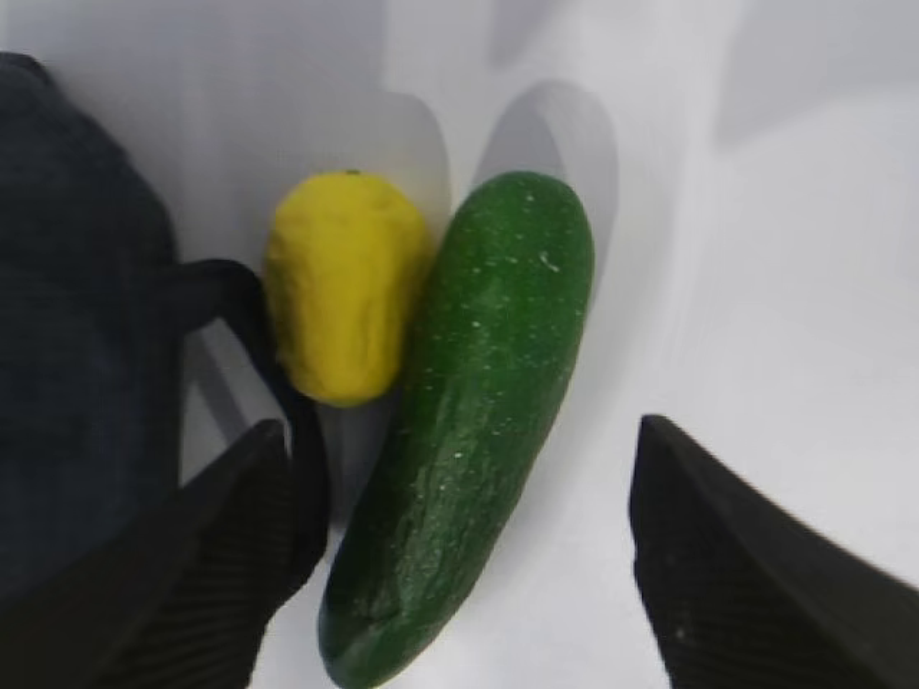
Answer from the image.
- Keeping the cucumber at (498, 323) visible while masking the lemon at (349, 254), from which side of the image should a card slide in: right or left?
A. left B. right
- A
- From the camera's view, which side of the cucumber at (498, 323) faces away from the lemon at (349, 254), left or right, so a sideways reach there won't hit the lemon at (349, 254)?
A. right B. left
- A
